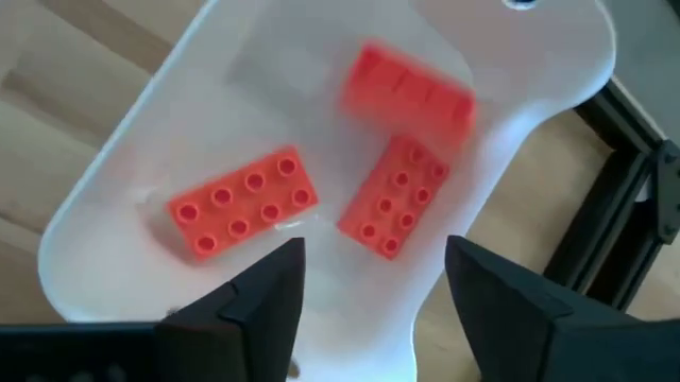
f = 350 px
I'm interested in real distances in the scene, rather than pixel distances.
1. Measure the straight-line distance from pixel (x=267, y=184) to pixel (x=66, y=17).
That's roughly 11.5 cm.
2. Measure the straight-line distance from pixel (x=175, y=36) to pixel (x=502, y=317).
That's roughly 17.9 cm.
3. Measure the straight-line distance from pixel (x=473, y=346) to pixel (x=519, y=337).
That's roughly 2.3 cm.
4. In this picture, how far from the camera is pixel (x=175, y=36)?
Looks like 16.4 cm.
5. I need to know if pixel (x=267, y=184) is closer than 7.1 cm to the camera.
No
